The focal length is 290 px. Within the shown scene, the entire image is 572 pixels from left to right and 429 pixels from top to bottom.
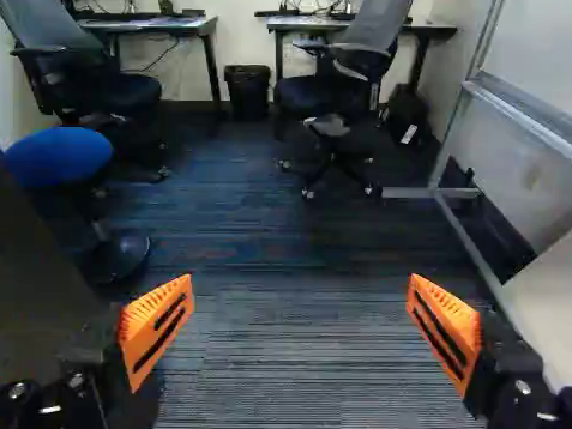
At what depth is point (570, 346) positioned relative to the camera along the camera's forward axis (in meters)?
0.846

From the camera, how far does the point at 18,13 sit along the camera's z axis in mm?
1328

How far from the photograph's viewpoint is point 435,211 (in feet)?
5.148

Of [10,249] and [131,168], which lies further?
[131,168]

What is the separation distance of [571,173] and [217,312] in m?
1.440

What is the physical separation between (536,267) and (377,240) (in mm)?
616

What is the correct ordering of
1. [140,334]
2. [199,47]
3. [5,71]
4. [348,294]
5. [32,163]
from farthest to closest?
1. [199,47]
2. [5,71]
3. [348,294]
4. [32,163]
5. [140,334]

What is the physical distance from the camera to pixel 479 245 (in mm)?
1335

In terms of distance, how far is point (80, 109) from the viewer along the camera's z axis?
4.840 ft

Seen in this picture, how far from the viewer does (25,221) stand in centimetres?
43.1

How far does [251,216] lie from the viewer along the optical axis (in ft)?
5.122

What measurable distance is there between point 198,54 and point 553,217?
261.5 cm

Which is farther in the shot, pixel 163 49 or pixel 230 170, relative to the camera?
pixel 163 49

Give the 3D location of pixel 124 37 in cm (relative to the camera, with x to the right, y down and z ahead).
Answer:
(-132.9, -145.0, 237.0)

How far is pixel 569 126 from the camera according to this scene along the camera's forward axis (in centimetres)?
74.3

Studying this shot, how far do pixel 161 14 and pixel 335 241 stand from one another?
219.9 centimetres

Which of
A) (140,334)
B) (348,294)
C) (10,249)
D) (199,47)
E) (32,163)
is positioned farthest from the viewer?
(199,47)

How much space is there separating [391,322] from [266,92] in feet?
6.974

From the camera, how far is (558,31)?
771 millimetres

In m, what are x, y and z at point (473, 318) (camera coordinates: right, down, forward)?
(0.090, 0.050, 0.133)

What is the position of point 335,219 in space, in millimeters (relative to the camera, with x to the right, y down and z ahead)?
(262, 30, 1526)

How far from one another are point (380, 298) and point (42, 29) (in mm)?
2064
